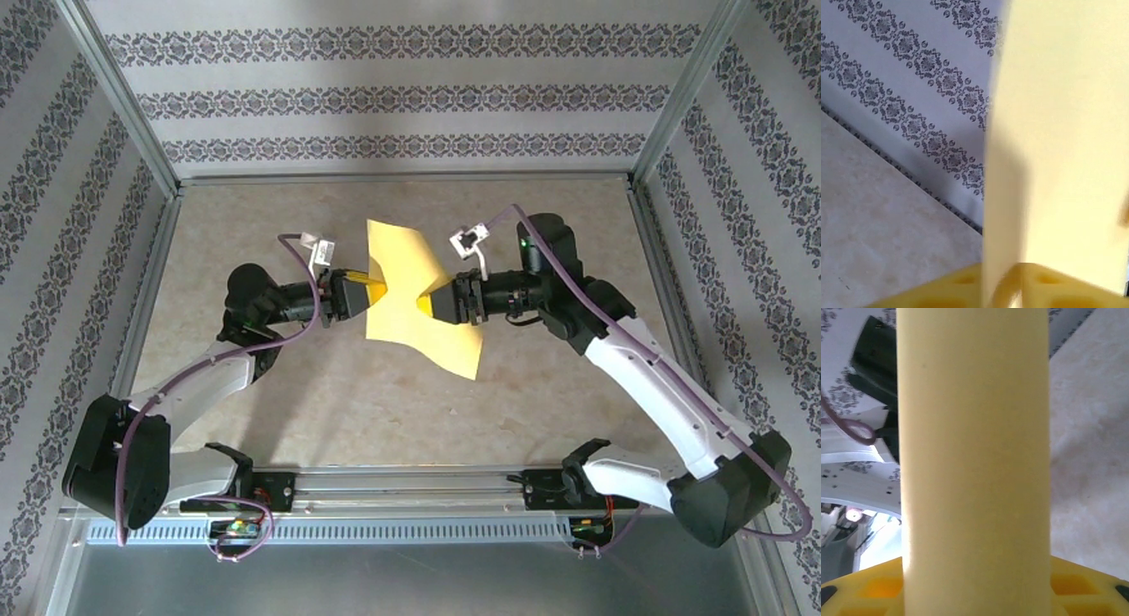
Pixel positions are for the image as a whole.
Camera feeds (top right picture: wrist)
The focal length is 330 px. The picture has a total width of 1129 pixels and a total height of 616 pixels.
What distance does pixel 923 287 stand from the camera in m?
0.08

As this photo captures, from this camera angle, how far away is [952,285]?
76mm

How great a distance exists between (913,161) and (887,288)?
1.232 feet

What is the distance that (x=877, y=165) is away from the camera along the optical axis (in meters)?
0.69

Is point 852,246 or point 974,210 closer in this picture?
point 852,246

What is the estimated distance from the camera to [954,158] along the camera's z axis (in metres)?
0.78

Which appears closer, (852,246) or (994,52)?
(852,246)

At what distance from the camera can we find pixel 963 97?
0.74 meters

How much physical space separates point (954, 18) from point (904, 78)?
169mm

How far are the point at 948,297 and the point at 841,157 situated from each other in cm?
60.5

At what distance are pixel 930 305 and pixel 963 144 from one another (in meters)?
0.70

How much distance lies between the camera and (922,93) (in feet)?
2.45

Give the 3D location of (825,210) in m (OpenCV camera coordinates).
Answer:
(-0.217, 0.082, 0.499)

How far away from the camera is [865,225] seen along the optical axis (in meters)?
0.53

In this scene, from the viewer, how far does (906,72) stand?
74.0 centimetres

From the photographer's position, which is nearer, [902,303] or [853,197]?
[902,303]

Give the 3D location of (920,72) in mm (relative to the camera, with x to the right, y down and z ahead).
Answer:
(-118, -177, 735)

